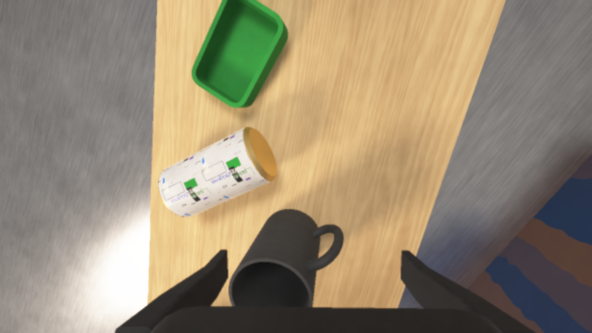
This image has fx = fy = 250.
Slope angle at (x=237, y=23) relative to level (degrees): 1
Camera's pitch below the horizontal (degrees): 74
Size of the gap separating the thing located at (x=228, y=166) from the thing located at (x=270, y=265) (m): 0.045
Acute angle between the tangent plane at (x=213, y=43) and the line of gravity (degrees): 1
